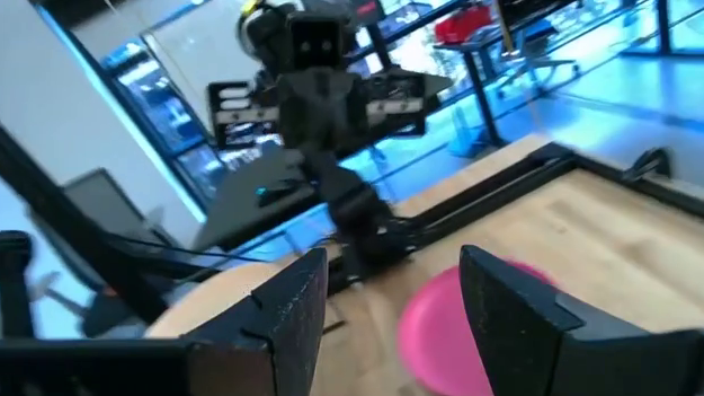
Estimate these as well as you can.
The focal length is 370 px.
Query: Give me the depth of the spot at pixel 250,141.
Result: About 30.9cm
Query: Which one is farther, camera-wise: the spot at pixel 214,372 or the spot at pixel 56,318?
Result: The spot at pixel 56,318
Query: Which is the more faraway one, the spot at pixel 168,296 or the spot at pixel 284,353?
Result: The spot at pixel 168,296
Query: Looking at this photo, what's the depth of the spot at pixel 143,129?
Result: About 322.9cm
Query: What's the camera's distance to the spot at pixel 336,327?
Result: About 55.5cm
Query: what is distance between the spot at pixel 284,353 and the spot at pixel 143,129
Result: About 370.4cm
